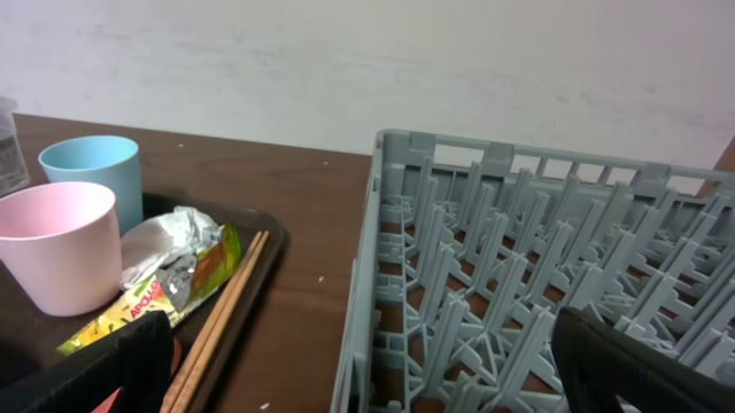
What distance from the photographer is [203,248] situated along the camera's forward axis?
30.6cm

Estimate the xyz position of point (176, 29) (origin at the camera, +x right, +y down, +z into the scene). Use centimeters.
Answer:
(-27.2, -25.4, 53.4)

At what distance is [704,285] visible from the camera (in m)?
0.36

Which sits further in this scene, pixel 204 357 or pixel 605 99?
pixel 605 99

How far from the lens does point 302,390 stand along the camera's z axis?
25.4 centimetres

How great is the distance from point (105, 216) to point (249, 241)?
0.14 metres

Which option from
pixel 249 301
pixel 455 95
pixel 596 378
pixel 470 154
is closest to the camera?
pixel 596 378

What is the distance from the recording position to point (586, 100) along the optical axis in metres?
0.55

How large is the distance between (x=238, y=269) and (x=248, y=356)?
3.51 inches

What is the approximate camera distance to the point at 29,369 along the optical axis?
0.24m

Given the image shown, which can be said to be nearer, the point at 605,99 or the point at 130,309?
the point at 130,309

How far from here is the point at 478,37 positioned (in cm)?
51.9

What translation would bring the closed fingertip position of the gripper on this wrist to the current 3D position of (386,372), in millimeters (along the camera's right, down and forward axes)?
(16, 84, 169)

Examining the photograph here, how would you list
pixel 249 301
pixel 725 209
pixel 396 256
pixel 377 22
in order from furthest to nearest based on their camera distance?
1. pixel 377 22
2. pixel 725 209
3. pixel 396 256
4. pixel 249 301

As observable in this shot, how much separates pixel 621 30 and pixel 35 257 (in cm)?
68.2

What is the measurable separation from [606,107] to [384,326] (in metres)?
0.50

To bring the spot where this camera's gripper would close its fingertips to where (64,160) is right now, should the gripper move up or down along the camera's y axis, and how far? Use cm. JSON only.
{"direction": "up", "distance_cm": 7.6}

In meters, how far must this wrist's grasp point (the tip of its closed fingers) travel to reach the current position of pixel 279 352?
0.21

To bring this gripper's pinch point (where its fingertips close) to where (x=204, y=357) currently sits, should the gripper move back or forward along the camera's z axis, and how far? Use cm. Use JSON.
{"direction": "forward", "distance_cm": 16.1}

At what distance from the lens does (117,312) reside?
0.873ft

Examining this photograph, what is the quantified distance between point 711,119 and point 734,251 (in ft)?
0.97

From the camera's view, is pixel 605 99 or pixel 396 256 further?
pixel 605 99

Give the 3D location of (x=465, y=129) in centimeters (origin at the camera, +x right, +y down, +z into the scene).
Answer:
(15.9, -11.9, 58.4)

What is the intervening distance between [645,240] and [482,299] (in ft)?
0.65

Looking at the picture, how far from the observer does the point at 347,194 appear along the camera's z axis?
1.626ft

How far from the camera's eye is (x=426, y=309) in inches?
11.77

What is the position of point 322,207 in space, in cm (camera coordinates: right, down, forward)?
(-5.2, 0.3, 46.3)
